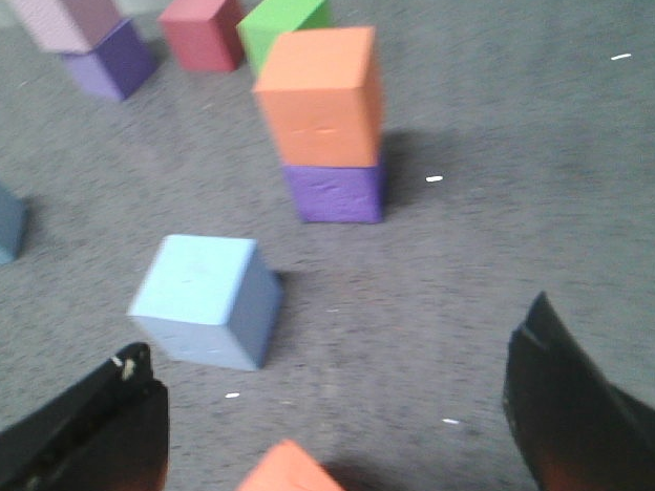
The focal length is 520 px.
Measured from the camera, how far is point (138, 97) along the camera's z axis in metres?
0.534

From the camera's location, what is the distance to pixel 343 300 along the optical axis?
0.343m

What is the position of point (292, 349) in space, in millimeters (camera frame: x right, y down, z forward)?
(-22, 66, 328)

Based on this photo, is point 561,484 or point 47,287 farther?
point 47,287

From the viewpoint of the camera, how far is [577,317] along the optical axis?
1.010 feet

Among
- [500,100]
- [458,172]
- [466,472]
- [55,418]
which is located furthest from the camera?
[500,100]

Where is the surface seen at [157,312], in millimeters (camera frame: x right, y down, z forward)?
(-95, 37, 290)

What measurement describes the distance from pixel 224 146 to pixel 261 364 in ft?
0.719

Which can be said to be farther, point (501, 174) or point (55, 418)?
point (501, 174)

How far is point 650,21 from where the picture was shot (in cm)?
46.2

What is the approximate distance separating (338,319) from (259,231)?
0.333 feet

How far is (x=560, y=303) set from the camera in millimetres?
315

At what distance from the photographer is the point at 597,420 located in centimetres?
8.2

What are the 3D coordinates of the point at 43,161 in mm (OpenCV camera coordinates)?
(-273, -81, 496)

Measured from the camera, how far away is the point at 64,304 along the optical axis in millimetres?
384

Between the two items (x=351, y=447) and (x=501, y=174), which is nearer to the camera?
(x=351, y=447)

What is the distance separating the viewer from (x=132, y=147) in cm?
48.5

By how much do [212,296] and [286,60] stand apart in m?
0.147

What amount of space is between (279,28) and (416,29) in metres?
0.151

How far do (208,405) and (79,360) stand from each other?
0.340 feet

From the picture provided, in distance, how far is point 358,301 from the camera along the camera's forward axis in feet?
1.117

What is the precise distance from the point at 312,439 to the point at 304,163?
0.168 m

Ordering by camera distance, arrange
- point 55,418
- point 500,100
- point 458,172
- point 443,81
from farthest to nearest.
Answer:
1. point 443,81
2. point 500,100
3. point 458,172
4. point 55,418
